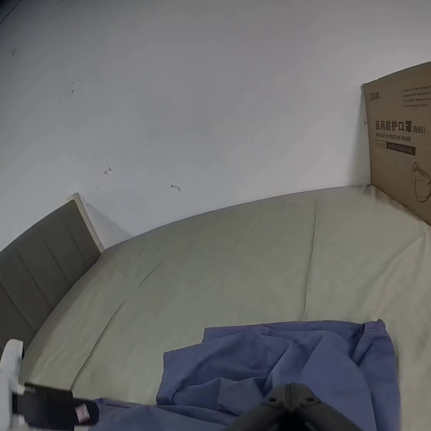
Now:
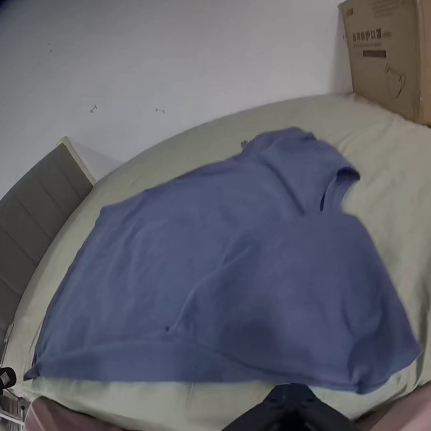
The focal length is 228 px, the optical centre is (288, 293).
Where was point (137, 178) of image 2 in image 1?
[147, 272]
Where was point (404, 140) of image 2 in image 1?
out of view
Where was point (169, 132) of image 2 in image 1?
[183, 212]
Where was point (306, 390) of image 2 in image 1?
on the gripper
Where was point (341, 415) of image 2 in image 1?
on the gripper
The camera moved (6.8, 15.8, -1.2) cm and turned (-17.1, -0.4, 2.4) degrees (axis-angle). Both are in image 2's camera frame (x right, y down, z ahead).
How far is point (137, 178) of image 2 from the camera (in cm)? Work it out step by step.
Match in image 1: (147, 272)
Lens distortion: too large to triangulate
Depth ≈ 59.4 cm
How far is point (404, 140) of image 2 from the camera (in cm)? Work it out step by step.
Match in image 1: out of view, so can't triangulate
Depth ≈ 39.0 cm
